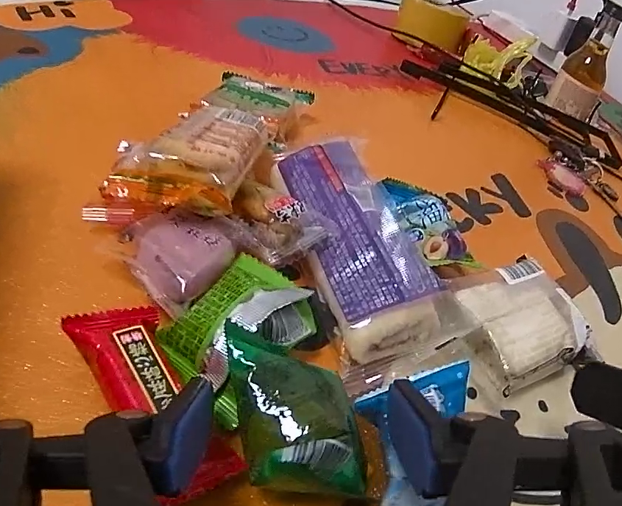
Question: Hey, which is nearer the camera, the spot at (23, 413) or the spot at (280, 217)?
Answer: The spot at (23, 413).

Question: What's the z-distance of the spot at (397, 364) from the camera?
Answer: 0.212 m.

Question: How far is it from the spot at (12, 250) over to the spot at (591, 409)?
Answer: 0.231 m.

